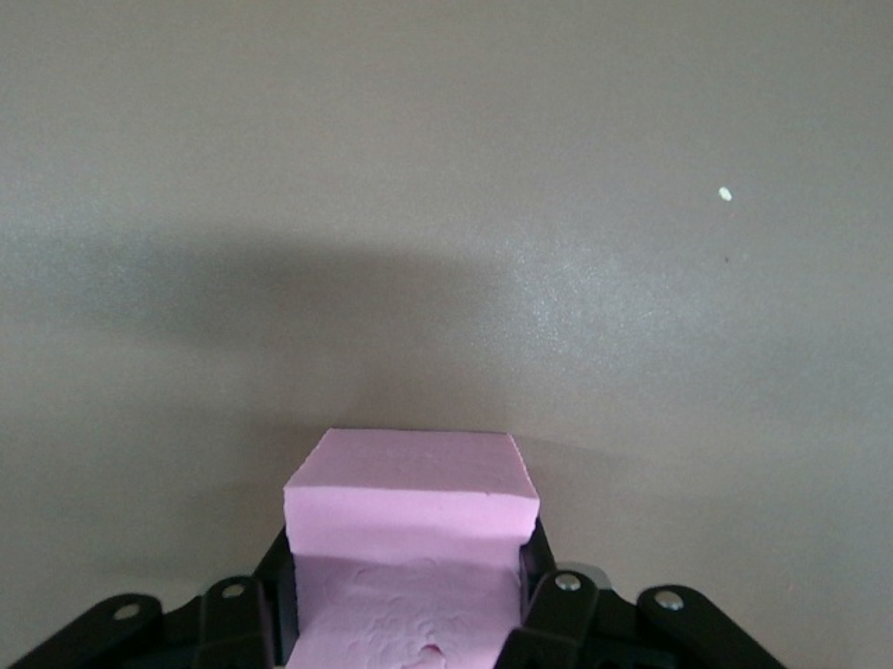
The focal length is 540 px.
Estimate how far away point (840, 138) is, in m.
0.182
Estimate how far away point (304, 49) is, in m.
0.174
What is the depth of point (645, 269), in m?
0.183
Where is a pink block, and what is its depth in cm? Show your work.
Pixel: (408, 523)
Endpoints: (292, 549), (516, 549)
Size in pixels = 516 − 292 = 224 px
Real size ≈ 5.5 cm
Depth = focal length × real size / size in pixels = 540 × 5.5 / 224 = 13.3 cm
